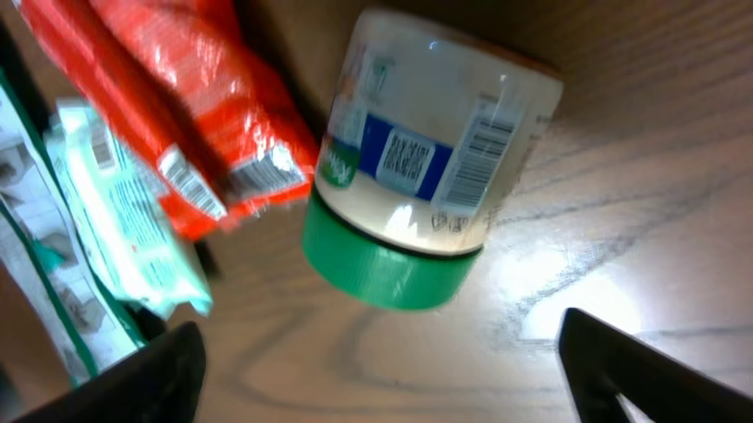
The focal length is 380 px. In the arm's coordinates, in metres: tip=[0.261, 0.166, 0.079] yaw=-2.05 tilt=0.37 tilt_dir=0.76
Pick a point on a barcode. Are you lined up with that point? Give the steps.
Barcode: at (271, 174)
Spot straight below the gripper: (403, 295)
Offset right in the picture ≈ -0.070 m
Offset up in the picture ≈ 0.026 m
Picture right, in the arm's axes = (cos(yaw), sin(yaw)) = (cos(-2.05), sin(-2.05)) = (-0.461, -0.887)
Picture up, in the arm's axes = (-sin(yaw), cos(yaw)) = (0.887, -0.461)
Move = offset right × picture right + offset up × picture up = -0.070 × (-0.461, -0.887) + 0.026 × (0.887, -0.461) = (0.055, 0.050) m
Target = tip + move = (0.261, 0.166) + (0.055, 0.050) = (0.316, 0.216) m
Length of the move = √(0.055² + 0.050²) = 0.074 m
Lined up (within 0.02 m)? 0.074 ≥ 0.02, so no
